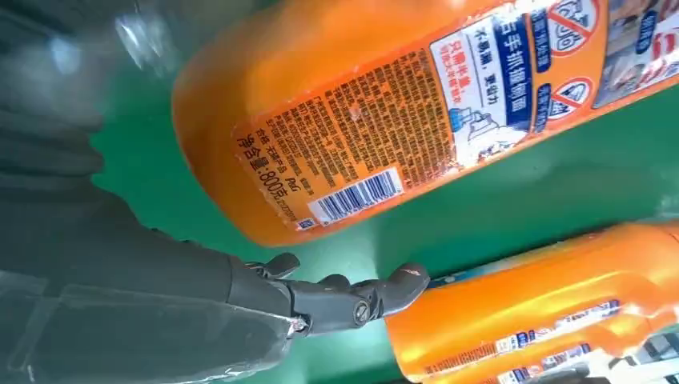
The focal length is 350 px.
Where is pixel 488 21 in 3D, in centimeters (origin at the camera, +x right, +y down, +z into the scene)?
(3.8, -4.4, 8.8)

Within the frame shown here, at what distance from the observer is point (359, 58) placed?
0.302 feet

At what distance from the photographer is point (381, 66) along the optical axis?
0.304ft

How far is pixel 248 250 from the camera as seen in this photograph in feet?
0.790

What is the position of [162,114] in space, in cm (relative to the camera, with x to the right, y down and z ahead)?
(-7.8, -3.5, 15.1)

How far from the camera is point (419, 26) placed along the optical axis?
89mm

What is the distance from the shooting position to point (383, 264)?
11.29 inches

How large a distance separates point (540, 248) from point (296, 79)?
302 mm

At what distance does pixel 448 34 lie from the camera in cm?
8.9

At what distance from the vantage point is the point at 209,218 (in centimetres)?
21.0

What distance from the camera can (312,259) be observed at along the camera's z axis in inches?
10.46

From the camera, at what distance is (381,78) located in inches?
3.71

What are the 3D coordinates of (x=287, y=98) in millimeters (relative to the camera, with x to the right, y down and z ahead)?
(-14, -27, 96)
